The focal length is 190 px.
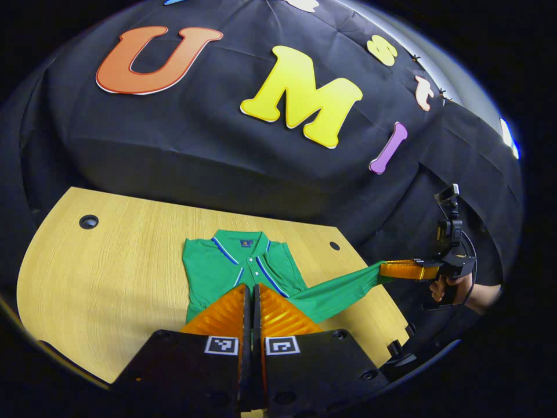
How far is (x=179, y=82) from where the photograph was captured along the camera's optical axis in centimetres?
28.9

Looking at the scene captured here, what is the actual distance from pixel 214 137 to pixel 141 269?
381 millimetres

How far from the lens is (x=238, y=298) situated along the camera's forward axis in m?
0.109

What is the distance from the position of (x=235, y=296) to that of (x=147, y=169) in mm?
454

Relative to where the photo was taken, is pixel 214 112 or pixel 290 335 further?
pixel 214 112

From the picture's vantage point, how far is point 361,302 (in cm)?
43.2

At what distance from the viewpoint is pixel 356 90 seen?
462 mm

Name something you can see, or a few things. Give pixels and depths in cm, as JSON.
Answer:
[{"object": "green knit polo shirt", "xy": [243, 273], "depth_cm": 36.6}]

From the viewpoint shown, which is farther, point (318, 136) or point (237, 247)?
point (318, 136)

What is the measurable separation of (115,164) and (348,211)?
90.2 centimetres

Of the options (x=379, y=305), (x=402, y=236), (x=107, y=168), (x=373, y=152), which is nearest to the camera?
(x=107, y=168)

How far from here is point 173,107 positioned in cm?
32.5

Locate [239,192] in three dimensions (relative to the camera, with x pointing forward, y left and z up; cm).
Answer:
(54.7, 11.5, 5.7)

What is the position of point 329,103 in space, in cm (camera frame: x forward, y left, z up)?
(46.3, -16.8, 36.1)

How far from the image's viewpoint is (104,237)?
0.878ft

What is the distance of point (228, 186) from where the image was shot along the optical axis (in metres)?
0.518

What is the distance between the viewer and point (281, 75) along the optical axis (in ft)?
1.204

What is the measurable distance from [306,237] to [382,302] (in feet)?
1.255
